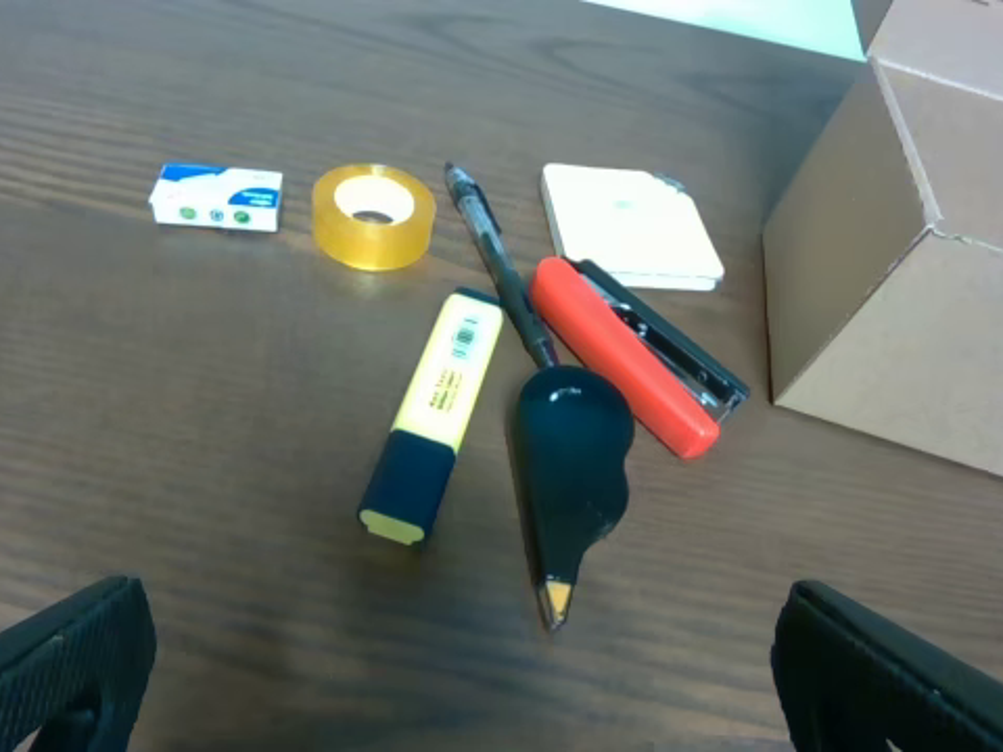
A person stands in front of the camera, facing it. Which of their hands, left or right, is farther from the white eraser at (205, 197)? left
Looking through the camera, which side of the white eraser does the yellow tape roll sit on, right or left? right
